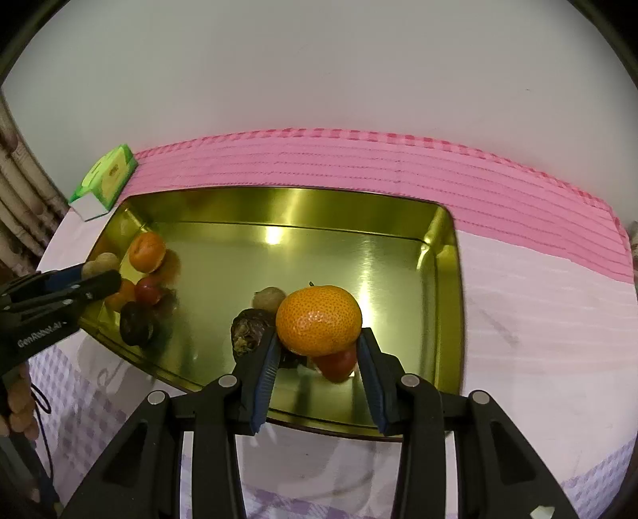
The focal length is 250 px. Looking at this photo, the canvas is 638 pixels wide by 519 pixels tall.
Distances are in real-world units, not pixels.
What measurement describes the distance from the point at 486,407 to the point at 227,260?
216 millimetres

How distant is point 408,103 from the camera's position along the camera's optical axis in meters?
0.252

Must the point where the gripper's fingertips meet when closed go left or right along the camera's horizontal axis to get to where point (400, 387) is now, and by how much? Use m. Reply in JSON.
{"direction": "right", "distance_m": 0.027}

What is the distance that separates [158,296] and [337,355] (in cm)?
16.7

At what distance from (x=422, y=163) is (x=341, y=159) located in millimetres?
99

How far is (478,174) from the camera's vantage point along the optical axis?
24.3cm

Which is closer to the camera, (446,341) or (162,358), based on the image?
(446,341)

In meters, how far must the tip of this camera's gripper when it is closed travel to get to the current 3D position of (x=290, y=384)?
0.056

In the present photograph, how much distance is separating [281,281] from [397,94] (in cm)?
27.4

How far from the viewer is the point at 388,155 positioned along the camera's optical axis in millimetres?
272

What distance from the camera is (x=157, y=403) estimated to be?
0.200 ft

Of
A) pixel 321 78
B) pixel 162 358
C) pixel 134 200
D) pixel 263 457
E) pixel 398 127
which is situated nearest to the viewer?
pixel 263 457

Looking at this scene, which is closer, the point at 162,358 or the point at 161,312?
the point at 162,358

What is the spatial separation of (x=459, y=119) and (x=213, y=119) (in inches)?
14.68

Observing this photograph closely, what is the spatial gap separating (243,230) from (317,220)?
74mm

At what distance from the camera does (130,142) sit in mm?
372

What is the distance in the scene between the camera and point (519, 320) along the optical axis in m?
0.159

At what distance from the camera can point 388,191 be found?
0.800 feet

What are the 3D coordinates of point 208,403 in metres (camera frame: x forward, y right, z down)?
(0.066, -0.035, 0.042)

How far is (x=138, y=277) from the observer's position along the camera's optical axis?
8.63 inches

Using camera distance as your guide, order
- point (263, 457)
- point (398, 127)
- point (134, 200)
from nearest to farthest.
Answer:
point (263, 457)
point (134, 200)
point (398, 127)

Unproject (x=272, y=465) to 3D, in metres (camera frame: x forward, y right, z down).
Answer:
(0.132, -0.032, 0.135)

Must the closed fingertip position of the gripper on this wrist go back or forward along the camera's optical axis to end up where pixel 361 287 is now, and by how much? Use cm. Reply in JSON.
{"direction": "forward", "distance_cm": 6.0}

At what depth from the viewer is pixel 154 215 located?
9.53 inches

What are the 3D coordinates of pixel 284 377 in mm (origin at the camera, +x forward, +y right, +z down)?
(163, -23, 75)

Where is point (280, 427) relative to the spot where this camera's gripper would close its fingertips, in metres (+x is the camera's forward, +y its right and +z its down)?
(0.017, -0.027, 0.072)

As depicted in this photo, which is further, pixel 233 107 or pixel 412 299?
pixel 233 107
